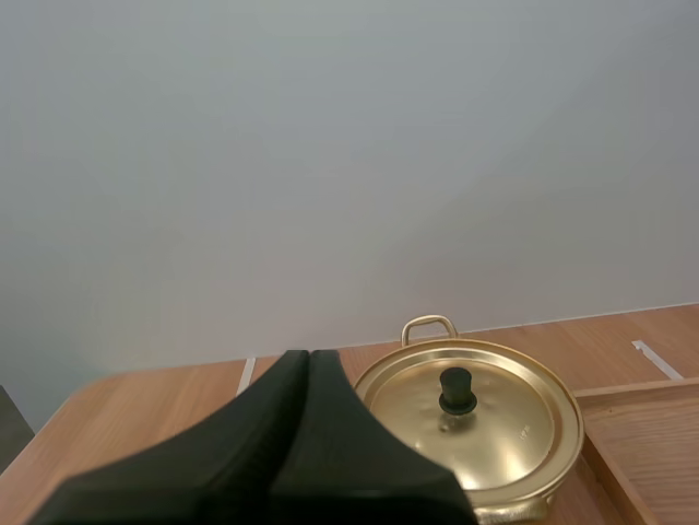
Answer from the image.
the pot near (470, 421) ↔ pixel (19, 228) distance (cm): 49.9
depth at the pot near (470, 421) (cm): 30.1
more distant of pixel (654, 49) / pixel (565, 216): pixel (565, 216)
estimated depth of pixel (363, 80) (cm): 40.1
